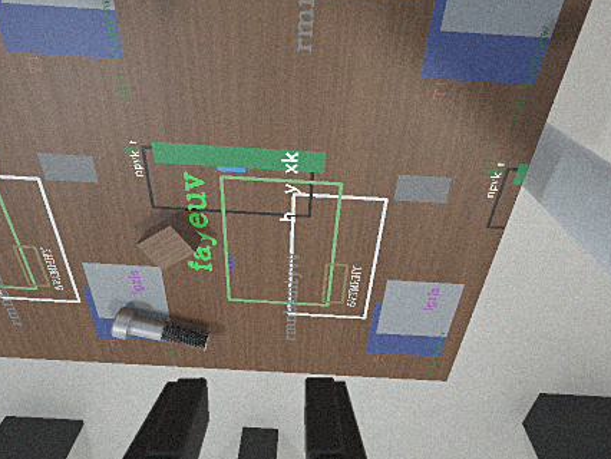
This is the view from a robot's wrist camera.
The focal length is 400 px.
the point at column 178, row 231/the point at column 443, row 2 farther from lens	the point at column 178, row 231
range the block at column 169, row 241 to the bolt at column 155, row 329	119 mm
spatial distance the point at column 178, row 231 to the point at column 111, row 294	135 mm
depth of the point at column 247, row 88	296 mm
